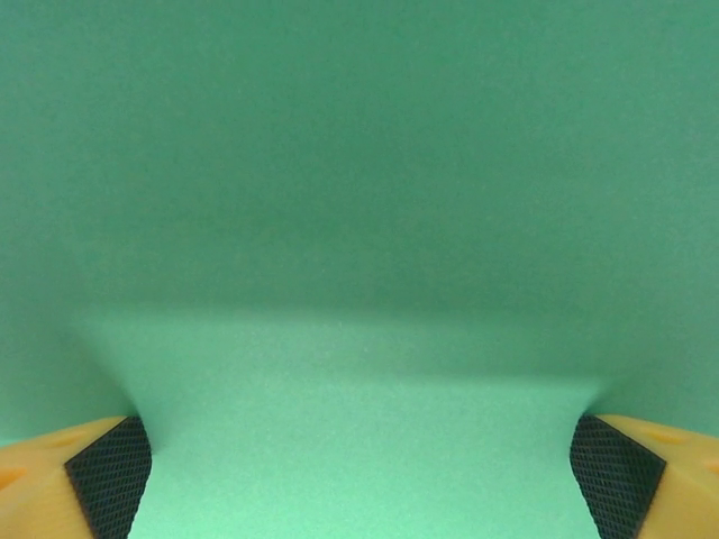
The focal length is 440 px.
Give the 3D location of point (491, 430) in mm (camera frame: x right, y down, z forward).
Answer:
(28, 32, 89)

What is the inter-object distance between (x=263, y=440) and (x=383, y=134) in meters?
0.067

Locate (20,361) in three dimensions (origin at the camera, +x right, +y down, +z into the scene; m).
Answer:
(-0.064, 0.017, 0.083)

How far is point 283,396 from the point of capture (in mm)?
86

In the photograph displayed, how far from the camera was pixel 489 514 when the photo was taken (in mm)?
103

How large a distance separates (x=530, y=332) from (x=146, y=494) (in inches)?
3.64

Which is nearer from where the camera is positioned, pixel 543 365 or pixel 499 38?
pixel 499 38

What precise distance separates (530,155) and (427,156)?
0.015 meters

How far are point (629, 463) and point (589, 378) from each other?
0.015 metres

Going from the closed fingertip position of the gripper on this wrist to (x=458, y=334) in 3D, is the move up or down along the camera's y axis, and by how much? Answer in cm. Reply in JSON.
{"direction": "up", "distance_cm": 2.4}

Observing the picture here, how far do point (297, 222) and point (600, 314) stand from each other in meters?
0.054

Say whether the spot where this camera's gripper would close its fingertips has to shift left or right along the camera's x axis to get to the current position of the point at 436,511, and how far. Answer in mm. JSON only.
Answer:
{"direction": "right", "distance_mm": 18}

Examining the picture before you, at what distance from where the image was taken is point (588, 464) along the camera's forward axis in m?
0.087

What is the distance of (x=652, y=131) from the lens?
0.200 ft

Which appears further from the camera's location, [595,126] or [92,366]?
[92,366]

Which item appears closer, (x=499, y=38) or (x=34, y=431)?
(x=499, y=38)

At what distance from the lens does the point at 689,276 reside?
7.2 centimetres

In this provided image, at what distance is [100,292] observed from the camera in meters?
0.076

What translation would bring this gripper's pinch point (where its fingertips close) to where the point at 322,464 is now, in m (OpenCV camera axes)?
(-0.008, 0.007, 0.002)

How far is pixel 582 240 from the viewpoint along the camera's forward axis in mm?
69

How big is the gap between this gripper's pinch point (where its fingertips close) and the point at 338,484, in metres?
0.015

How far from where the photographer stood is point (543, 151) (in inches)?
2.47

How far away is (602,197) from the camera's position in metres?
0.066

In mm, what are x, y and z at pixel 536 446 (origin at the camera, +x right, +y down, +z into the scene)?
(38, 37, 91)
